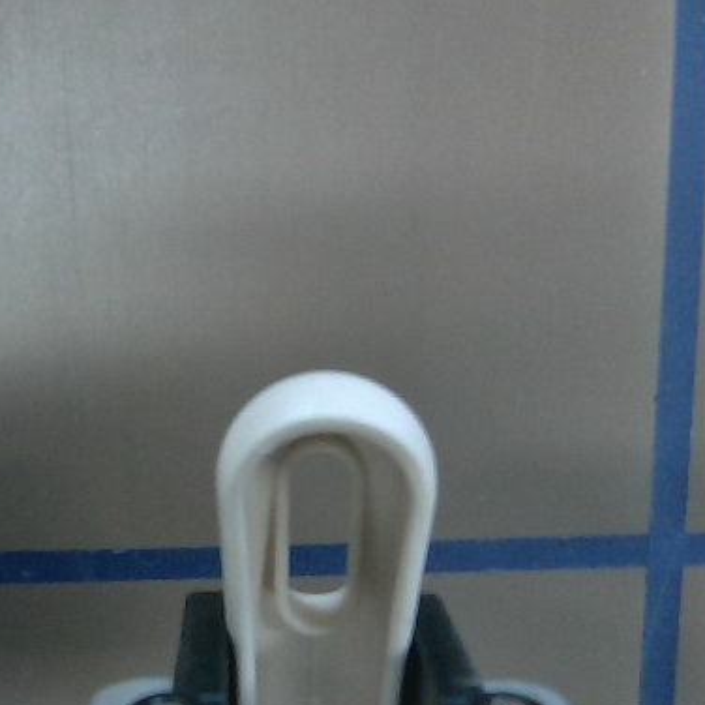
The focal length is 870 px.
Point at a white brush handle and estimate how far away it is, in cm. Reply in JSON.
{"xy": [321, 657], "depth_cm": 15.8}
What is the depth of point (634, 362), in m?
0.242
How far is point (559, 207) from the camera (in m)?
0.234
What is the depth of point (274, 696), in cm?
16.0
